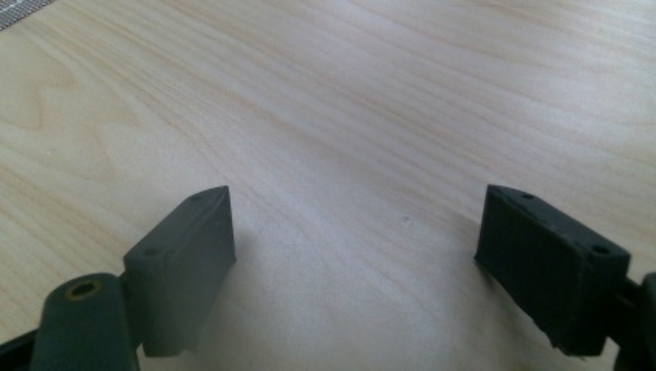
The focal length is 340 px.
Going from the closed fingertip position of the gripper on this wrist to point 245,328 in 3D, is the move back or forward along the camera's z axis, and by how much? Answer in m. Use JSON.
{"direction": "back", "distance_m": 0.019}

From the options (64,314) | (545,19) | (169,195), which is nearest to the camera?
(64,314)

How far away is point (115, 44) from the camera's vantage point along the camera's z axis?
0.152 meters

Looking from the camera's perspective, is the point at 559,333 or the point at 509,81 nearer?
the point at 559,333

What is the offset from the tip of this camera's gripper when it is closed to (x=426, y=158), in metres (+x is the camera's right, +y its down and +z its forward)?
(0.027, -0.016, 0.008)

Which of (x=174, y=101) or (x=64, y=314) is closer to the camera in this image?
(x=64, y=314)

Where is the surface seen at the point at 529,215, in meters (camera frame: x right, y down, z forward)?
(0.045, 0.007, 0.074)

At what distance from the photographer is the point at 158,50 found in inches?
5.88

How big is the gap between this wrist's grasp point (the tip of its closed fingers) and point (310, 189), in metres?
0.016

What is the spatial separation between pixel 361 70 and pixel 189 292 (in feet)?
0.370

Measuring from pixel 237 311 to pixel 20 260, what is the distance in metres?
0.070

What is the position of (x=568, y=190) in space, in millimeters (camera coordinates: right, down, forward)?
(82, 2, 114)

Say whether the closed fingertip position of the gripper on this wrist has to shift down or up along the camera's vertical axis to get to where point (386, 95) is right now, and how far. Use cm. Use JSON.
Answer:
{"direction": "up", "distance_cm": 4.3}

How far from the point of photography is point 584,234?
0.219ft

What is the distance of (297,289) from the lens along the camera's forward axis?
98mm

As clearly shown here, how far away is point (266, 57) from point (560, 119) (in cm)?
12.2

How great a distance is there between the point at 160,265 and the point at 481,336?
0.084 m

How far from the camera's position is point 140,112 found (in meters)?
0.132

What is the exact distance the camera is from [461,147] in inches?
4.84

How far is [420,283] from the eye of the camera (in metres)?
0.099

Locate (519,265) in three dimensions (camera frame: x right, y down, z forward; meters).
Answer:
(0.044, 0.018, 0.076)

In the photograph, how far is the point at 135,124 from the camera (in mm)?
129

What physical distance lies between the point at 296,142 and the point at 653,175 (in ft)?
0.414

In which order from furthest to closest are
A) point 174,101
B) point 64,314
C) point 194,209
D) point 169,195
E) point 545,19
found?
point 545,19 > point 174,101 > point 169,195 > point 194,209 > point 64,314

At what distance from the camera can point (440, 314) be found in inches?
3.73

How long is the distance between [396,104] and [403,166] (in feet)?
0.095

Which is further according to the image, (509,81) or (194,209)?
(509,81)
